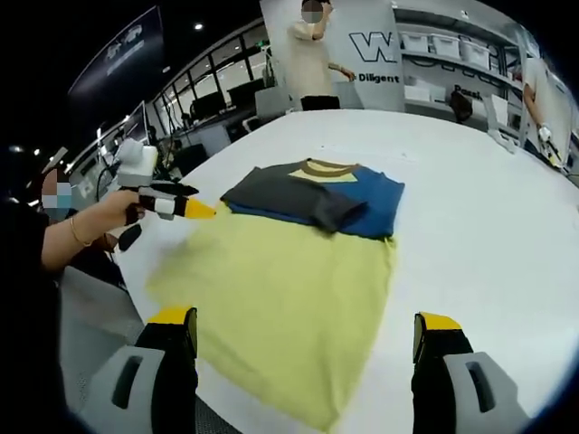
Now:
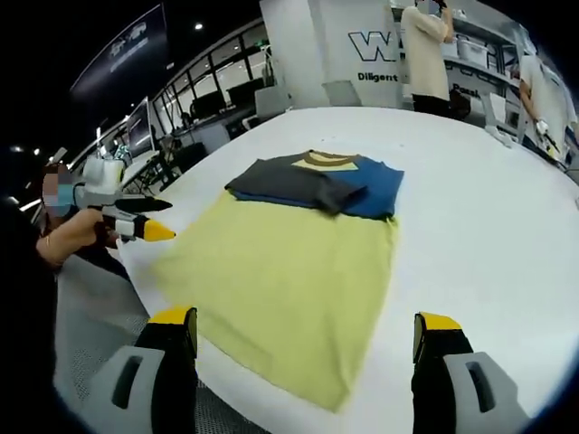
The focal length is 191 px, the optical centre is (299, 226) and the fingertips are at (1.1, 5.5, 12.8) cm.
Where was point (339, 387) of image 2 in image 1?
[329, 411]
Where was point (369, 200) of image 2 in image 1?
[368, 217]
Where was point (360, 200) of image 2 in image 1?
[359, 217]
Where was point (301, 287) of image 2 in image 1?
[295, 309]
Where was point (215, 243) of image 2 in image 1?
[209, 260]
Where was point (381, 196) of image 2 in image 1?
[380, 213]
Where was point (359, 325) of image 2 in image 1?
[353, 349]
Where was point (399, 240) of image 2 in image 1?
[397, 262]
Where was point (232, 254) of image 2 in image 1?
[226, 273]
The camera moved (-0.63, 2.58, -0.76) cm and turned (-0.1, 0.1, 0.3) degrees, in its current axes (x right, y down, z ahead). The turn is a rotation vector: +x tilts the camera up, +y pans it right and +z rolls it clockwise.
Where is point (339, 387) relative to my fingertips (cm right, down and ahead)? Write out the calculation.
Same point in image 1: (329, 411)
Lens distortion: too large to triangulate
Depth by eye: about 12.0 cm
Right of the camera: about 3.5 cm
Down from the camera: about 14.1 cm
Offset = (right, down, depth) - fingertips = (3.5, 14.1, 12.0) - (1.1, 5.5, 12.8) = (2.4, 8.6, -0.8) cm
Between the fingers? no
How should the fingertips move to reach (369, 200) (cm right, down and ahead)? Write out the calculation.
Same point in image 1: (368, 217)
Lens distortion: too large to triangulate
Depth by eye: about 27.6 cm
Right of the camera: about 10.7 cm
Down from the camera: about -4.0 cm
Offset = (right, down, depth) - fingertips = (10.7, -4.0, 27.6) - (1.1, 5.5, 12.8) = (9.6, -9.5, 14.8) cm
Between the fingers? no
